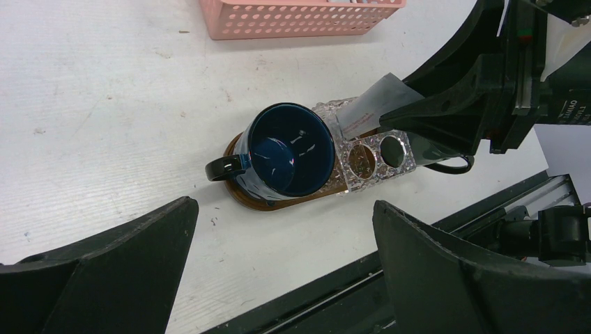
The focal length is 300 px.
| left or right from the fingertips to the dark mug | Left. |
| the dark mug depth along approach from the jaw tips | 15cm. |
